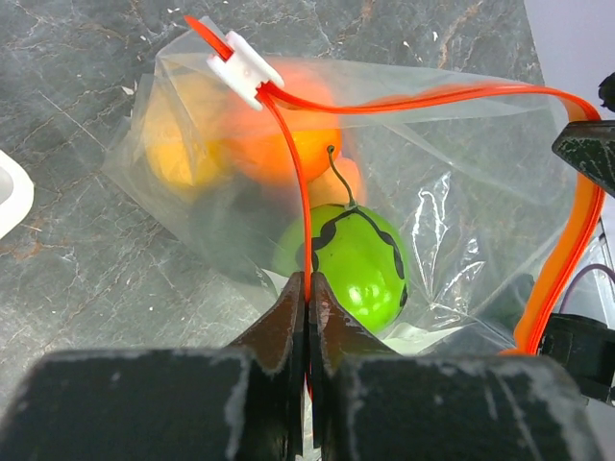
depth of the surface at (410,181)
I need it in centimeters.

41 centimeters.

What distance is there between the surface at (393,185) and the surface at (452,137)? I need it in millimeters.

108 millimeters.

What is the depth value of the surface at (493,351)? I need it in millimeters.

452 millimeters.

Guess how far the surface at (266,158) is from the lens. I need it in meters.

0.25 meters.

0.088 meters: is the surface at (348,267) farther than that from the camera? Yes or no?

Yes.

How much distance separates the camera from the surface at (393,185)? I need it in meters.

0.40 meters.

